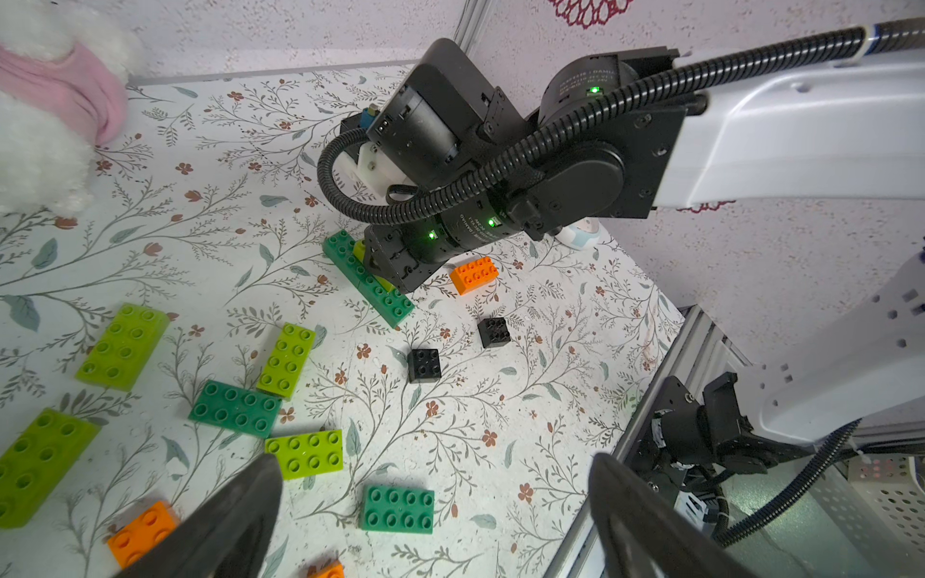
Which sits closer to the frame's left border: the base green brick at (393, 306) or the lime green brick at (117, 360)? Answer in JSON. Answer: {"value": "the lime green brick"}
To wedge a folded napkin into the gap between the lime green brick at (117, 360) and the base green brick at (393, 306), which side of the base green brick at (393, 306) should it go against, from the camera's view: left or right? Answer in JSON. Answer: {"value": "left"}
